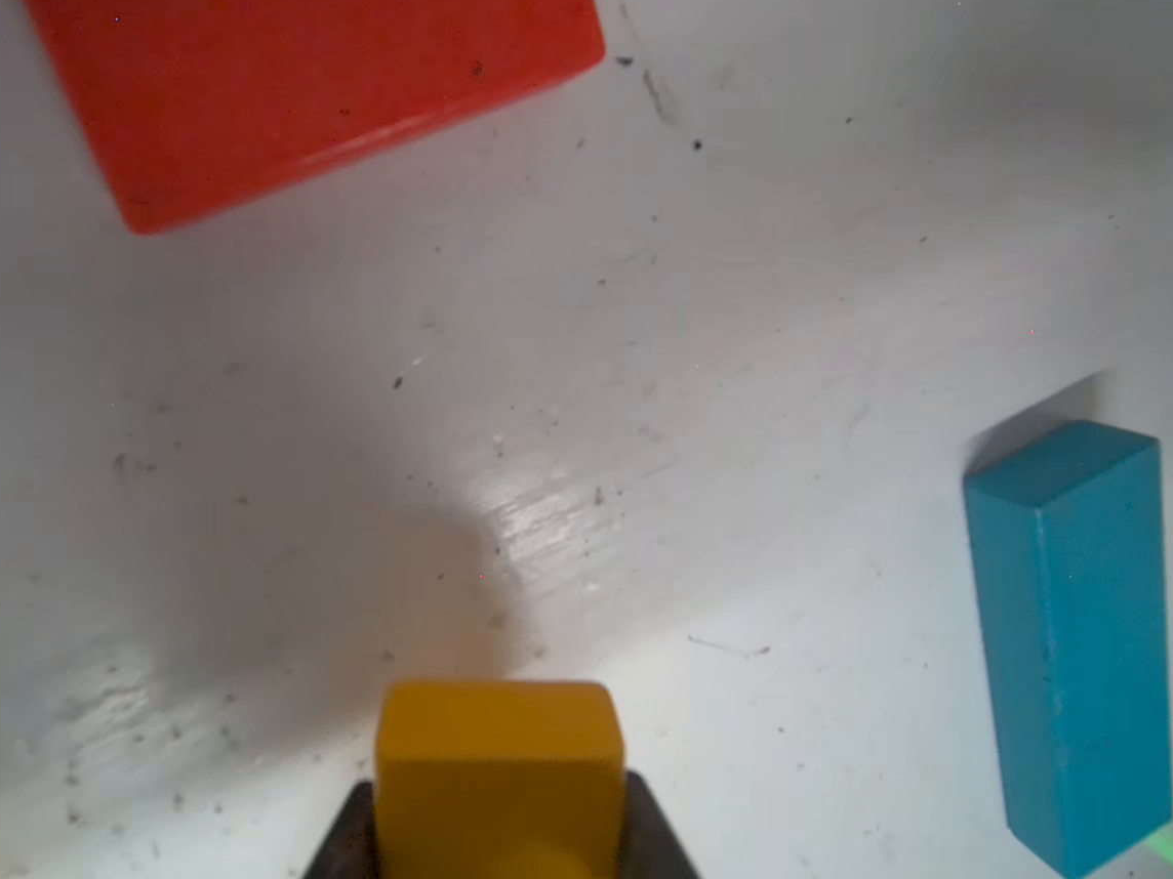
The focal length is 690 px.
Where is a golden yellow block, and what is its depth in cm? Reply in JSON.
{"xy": [496, 754], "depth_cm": 7.8}
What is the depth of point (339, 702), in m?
0.106
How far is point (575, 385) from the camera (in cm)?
10.2
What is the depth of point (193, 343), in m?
0.088
